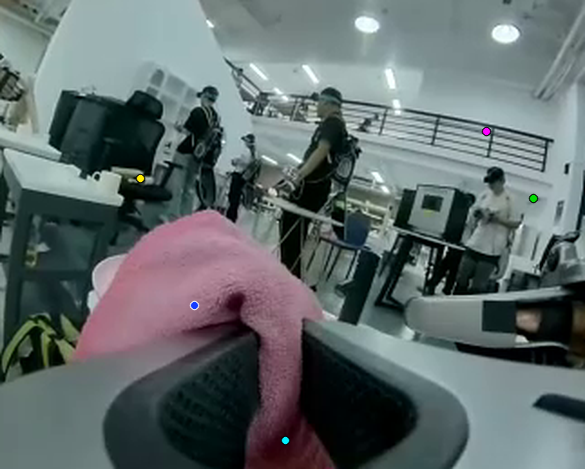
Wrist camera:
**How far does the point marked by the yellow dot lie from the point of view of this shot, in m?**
1.93 metres

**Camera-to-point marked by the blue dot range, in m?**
0.10 metres

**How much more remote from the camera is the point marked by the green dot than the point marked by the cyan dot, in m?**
4.99 metres

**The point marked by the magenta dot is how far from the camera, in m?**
5.48 metres

